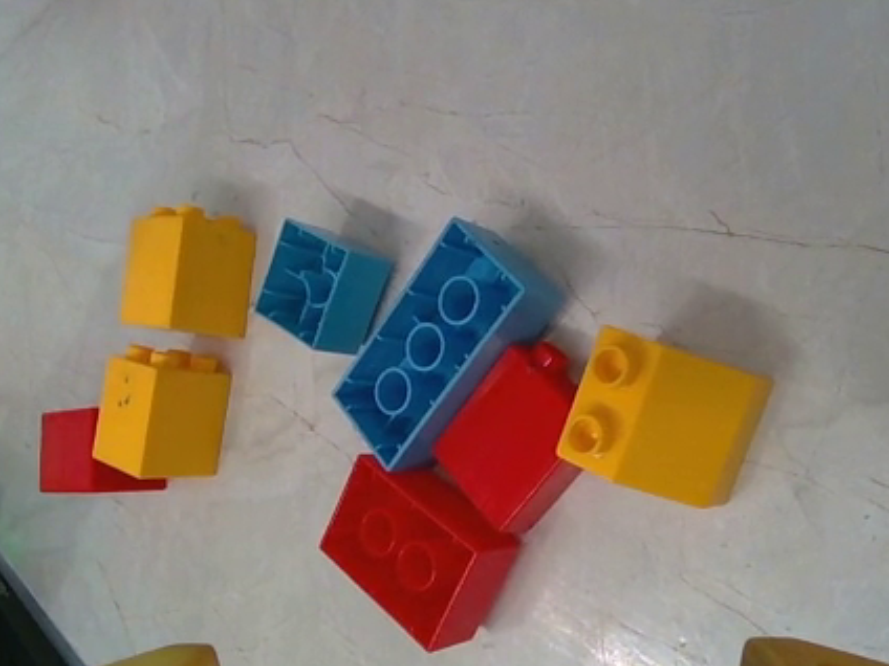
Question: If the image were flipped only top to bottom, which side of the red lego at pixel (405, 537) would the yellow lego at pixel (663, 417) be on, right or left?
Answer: right

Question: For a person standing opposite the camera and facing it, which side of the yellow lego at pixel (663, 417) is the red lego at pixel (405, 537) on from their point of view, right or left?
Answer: right

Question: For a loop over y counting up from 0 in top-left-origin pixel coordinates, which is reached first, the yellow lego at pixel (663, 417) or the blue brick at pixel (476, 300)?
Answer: the blue brick

